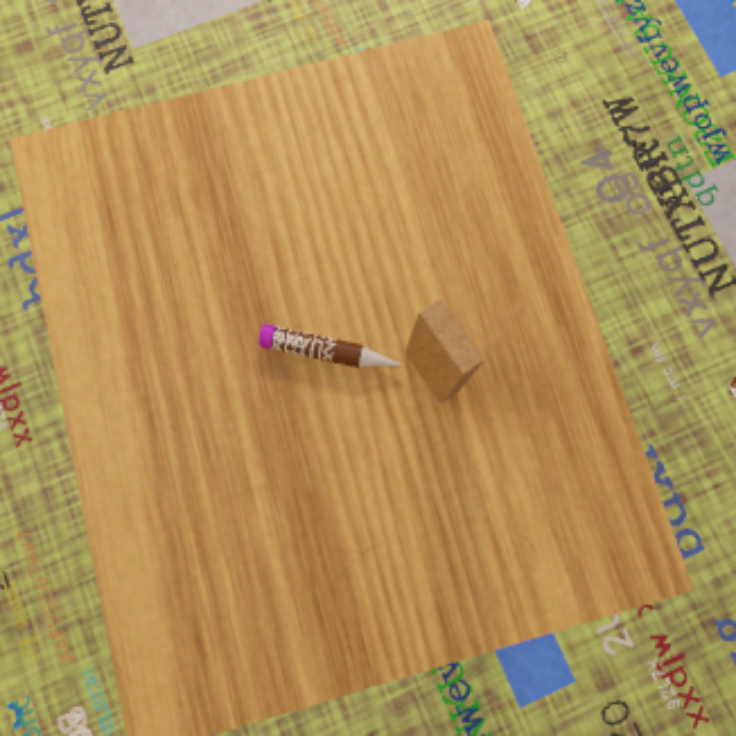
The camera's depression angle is 80°.
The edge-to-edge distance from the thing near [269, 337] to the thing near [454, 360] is 0.6 centimeters.
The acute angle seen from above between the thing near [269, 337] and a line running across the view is 12°.
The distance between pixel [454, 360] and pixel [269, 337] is 13.6 centimeters.
